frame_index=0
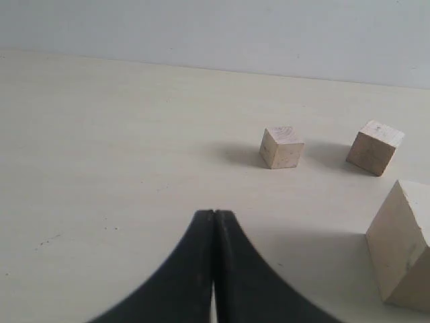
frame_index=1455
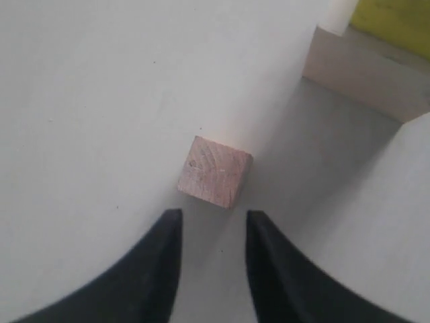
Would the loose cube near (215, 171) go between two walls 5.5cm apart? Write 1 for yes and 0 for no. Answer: 1
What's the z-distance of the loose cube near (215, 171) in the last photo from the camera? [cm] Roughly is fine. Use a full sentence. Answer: Measured from the camera, the loose cube near (215, 171) in the last photo is 21cm away.
